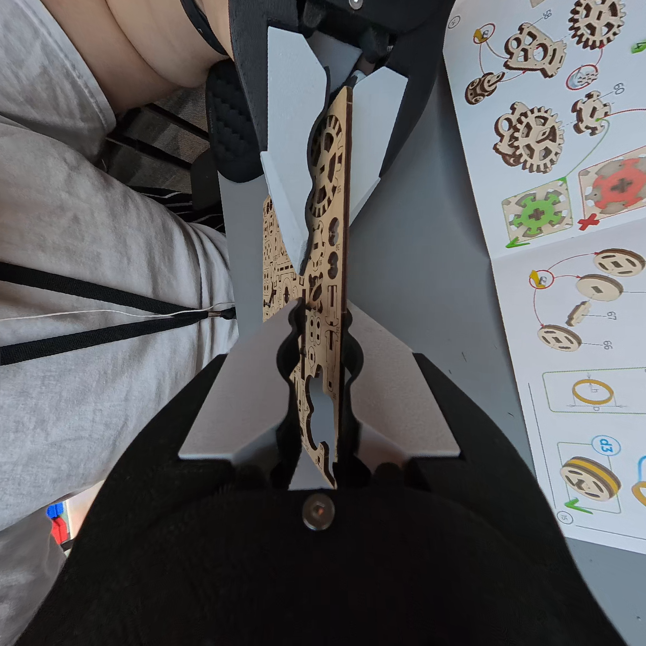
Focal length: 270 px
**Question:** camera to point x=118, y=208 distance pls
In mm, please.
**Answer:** The range from the camera to point x=118, y=208 is 289 mm.

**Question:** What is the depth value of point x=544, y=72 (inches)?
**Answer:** The camera is separated from point x=544, y=72 by 5.0 in.

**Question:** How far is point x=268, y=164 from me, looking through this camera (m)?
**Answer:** From the viewpoint of this photo, point x=268, y=164 is 0.125 m away.

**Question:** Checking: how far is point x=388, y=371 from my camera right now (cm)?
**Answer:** The estimated depth of point x=388, y=371 from the camera is 8.7 cm.

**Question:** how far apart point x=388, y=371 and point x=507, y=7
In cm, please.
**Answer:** Taking depth into account, point x=388, y=371 and point x=507, y=7 are 19.9 cm apart.

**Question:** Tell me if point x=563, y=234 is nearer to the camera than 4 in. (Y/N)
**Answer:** N

